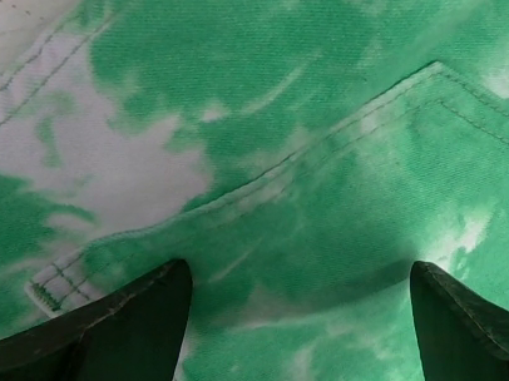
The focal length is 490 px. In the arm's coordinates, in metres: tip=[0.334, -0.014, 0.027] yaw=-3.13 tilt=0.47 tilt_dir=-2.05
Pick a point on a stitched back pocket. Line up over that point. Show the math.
Stitched back pocket: at (488, 201)
Going straight down, the gripper lands at: (297, 273)
Offset right in the picture ~ 0.060 m
Offset up in the picture ~ 0.018 m
Picture right, in the arm's axes = (cos(yaw), sin(yaw)) = (cos(-3.13), sin(-3.13)) = (-1.000, -0.012)
Picture up, in the arm's axes = (-sin(yaw), cos(yaw)) = (0.012, -1.000)
Move = offset right * picture right + offset up * picture up = 0.060 * (-1.000, -0.012) + 0.018 * (0.012, -1.000) = (-0.060, -0.019) m
Goal = tip + move = (0.334, -0.014) + (-0.060, -0.019) = (0.274, -0.033) m
Distance to move = sqrt((-0.060)**2 + (-0.019)**2) = 0.063 m
Lined up already (within 0.02 m)? 0.063 >= 0.02, so no
